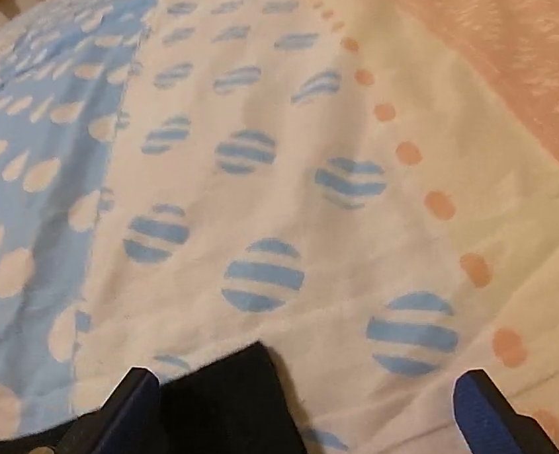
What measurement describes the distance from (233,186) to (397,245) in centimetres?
8.0

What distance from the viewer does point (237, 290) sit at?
0.495 feet

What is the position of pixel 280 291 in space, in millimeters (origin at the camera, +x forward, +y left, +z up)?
(146, 0, -24)

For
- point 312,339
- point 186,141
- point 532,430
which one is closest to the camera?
point 532,430

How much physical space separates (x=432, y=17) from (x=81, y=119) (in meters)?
0.27

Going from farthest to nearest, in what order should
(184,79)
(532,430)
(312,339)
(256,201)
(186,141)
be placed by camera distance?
1. (184,79)
2. (186,141)
3. (256,201)
4. (312,339)
5. (532,430)

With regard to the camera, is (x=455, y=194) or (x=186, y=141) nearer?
(x=455, y=194)

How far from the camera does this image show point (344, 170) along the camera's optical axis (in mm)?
176

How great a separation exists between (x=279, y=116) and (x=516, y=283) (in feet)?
0.47

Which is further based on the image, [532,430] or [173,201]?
[173,201]

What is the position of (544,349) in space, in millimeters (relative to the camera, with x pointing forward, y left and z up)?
(109, -88, -40)

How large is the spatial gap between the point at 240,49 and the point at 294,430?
0.25m

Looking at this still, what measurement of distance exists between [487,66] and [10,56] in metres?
0.69

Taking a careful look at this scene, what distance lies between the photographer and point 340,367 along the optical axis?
12.4 centimetres

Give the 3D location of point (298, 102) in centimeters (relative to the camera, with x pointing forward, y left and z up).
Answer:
(21.4, -1.0, 6.8)

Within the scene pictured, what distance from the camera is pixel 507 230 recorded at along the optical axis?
5.52 inches

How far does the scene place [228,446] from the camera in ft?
0.36

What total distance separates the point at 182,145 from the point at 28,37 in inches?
24.29

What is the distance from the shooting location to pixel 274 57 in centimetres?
25.3

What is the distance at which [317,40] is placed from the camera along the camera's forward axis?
0.26 m

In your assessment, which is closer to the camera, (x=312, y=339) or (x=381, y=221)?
(x=312, y=339)

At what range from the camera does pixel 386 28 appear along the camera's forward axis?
25.0 centimetres

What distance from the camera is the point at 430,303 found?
0.13m
